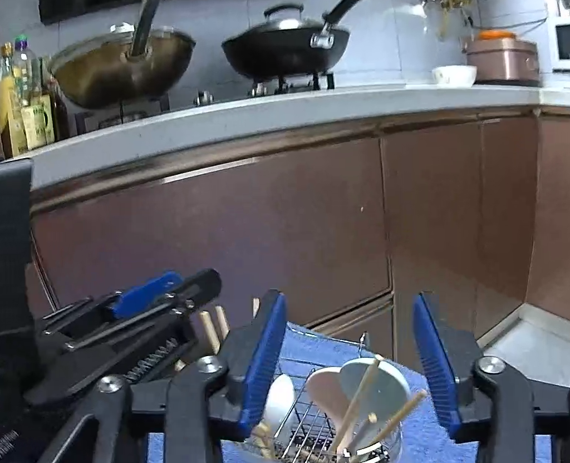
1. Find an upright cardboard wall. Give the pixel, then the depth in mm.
no upright cardboard wall in this image
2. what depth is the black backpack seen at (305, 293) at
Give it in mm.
not found
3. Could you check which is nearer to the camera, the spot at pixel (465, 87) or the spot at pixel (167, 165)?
the spot at pixel (167, 165)
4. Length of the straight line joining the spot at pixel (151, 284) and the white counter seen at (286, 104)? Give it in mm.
330 mm
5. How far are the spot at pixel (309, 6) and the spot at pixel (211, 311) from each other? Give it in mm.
986 mm
